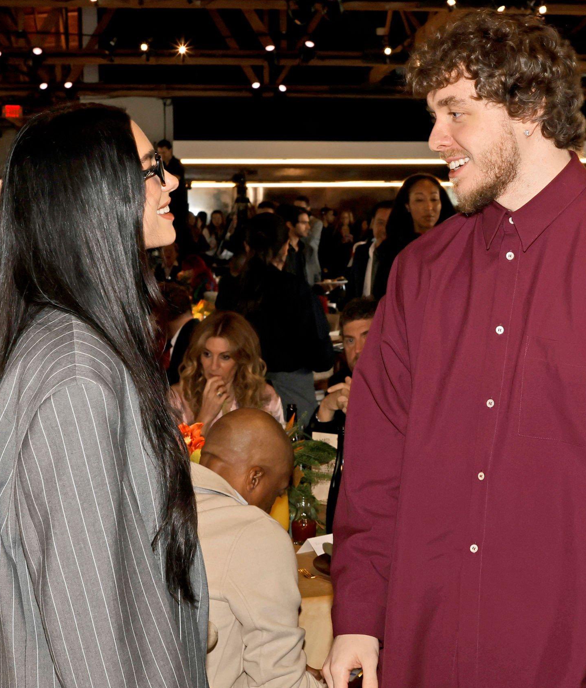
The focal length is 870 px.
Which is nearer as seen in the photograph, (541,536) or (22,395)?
(22,395)

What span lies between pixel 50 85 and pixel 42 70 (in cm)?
337

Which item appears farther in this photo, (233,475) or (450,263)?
(233,475)

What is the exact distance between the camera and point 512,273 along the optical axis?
1.54 meters

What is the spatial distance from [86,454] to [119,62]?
12.3 meters

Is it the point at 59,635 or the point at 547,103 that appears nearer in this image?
the point at 59,635

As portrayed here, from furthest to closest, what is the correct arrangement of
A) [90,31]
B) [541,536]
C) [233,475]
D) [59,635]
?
[90,31] > [233,475] > [541,536] > [59,635]

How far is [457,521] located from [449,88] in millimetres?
773

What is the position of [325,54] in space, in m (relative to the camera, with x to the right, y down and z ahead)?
(0.48, -4.33, 13.04)

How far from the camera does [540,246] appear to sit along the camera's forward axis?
1519 mm

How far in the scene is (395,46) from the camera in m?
13.0

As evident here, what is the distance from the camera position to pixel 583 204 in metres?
1.51

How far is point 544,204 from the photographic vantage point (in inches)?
60.1

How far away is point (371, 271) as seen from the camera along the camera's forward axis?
18.8 feet

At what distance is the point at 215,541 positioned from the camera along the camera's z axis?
75.1 inches

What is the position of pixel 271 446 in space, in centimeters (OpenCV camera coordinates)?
(-6, 28, 235)

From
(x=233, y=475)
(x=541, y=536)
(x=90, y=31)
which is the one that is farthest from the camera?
(x=90, y=31)

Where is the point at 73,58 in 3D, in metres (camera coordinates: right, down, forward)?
(-3.11, -4.05, 12.46)

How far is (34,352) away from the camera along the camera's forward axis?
1113 millimetres

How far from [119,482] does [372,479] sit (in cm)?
66

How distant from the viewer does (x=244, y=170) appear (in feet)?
47.1

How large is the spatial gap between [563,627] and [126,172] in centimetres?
100

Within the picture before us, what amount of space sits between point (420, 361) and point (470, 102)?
47 cm
